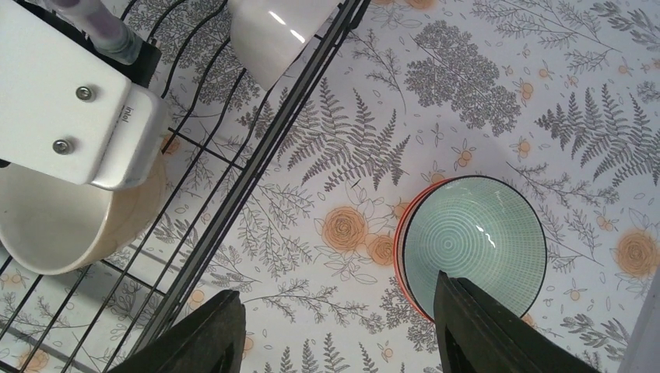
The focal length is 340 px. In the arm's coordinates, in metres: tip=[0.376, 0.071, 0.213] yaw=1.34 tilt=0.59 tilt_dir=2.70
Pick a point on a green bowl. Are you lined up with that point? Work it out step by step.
Green bowl: at (475, 237)
Where the gripper would land: (309, 258)
Offset right in the picture: about 0.138 m
Offset up in the picture: about 0.017 m
Picture right, in the arm's axes = (cos(yaw), sin(yaw)) = (cos(1.34), sin(1.34)) = (0.229, 0.973)
Picture up, in the arm's axes = (-sin(yaw), cos(yaw)) = (-0.973, 0.229)
Move = offset right * picture right + offset up * picture up = 0.138 * (0.229, 0.973) + 0.017 * (-0.973, 0.229) = (0.015, 0.138) m
Goal = tip + move = (0.376, 0.071) + (0.015, 0.138) = (0.391, 0.209) m
Distance to move = sqrt(0.015^2 + 0.138^2) = 0.139 m
Lined up (within 0.02 m)? 0.139 >= 0.02, so no
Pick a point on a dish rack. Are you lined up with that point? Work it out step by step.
Dish rack: at (159, 312)
Where the gripper would land: (309, 258)
Offset right in the picture: about -0.070 m
Offset up in the picture: about -0.012 m
Picture right, in the arm's axes = (cos(yaw), sin(yaw)) = (cos(1.34), sin(1.34)) = (0.229, 0.973)
Picture up, in the arm's axes = (-sin(yaw), cos(yaw)) = (-0.973, 0.229)
Move = offset right * picture right + offset up * picture up = -0.070 * (0.229, 0.973) + (-0.012) * (-0.973, 0.229) = (-0.004, -0.071) m
Goal = tip + move = (0.376, 0.071) + (-0.004, -0.071) = (0.372, 0.000) m
Distance to move = sqrt((-0.004)^2 + (-0.071)^2) = 0.071 m
Lined up (within 0.02 m)? 0.071 >= 0.02, so no
